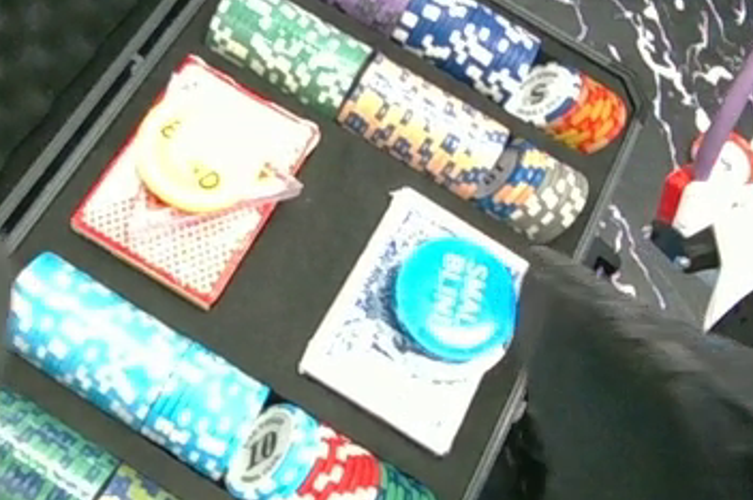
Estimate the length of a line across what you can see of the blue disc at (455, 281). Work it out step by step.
Actual span: about 4.9 cm
Opposite edges: (455, 238), (455, 362)
Apparent span = 362 - 238 = 124 px
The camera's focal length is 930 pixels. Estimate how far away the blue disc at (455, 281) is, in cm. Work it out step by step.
Distance = focal length * actual span / apparent span = 930 * 4.9 / 124 = 36.8 cm
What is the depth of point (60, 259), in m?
0.36
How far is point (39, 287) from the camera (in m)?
0.34
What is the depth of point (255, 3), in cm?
40.5
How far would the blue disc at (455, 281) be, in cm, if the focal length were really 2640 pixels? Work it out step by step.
Distance = focal length * actual span / apparent span = 2640 * 4.9 / 124 = 104.3 cm
